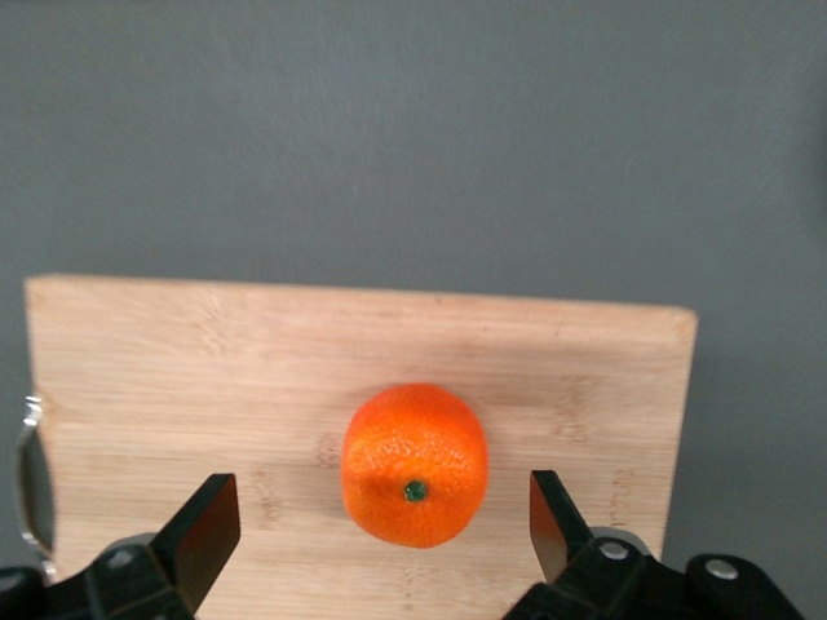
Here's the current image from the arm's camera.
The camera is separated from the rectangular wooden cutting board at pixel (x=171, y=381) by 25.4 cm.
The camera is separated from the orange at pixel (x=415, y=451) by 20.4 cm.
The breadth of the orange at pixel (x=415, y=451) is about 6.3 cm.
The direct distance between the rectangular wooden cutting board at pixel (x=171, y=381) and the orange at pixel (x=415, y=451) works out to 13.6 cm.
